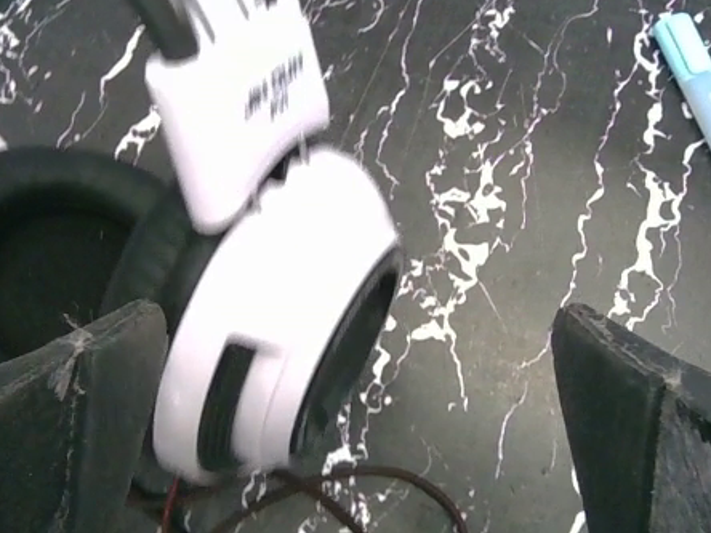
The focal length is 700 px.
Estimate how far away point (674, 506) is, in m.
0.088
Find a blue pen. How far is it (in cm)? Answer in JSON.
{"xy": [681, 44], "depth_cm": 42.5}
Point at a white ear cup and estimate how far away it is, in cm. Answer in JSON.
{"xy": [308, 253], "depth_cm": 14.9}
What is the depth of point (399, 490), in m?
0.376
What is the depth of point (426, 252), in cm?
41.3
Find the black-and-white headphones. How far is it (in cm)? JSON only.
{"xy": [257, 245], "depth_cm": 14.4}
